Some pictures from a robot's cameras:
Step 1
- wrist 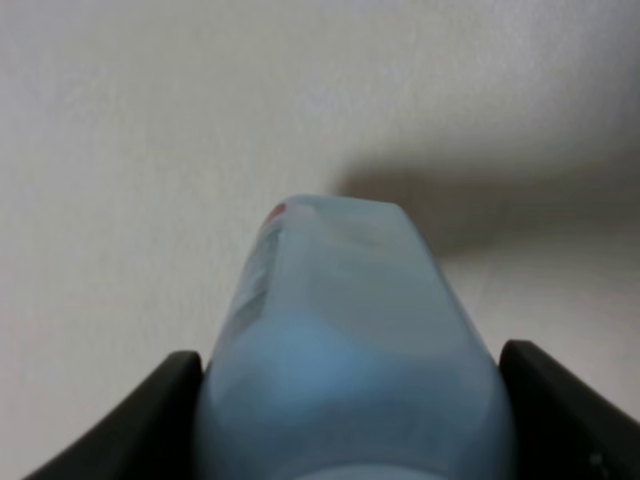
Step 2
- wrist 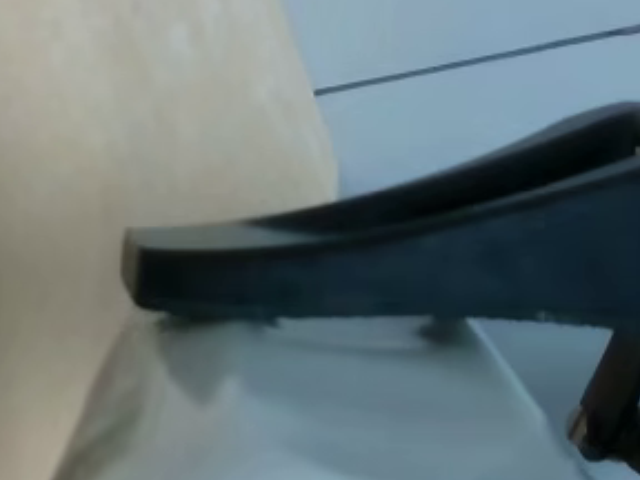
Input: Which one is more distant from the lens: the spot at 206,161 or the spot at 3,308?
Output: The spot at 206,161.
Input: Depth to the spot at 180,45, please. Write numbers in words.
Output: Fifty-two centimetres.
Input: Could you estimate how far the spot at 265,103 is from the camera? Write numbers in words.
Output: Fifty-eight centimetres.
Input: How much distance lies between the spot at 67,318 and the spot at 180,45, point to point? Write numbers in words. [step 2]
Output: Fourteen centimetres.
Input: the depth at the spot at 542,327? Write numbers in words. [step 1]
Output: Twenty-three centimetres.
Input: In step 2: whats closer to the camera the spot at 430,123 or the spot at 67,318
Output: The spot at 67,318.
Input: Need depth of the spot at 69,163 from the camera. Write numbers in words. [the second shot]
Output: Forty-five centimetres.
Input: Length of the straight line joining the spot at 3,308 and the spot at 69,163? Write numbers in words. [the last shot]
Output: Six centimetres.
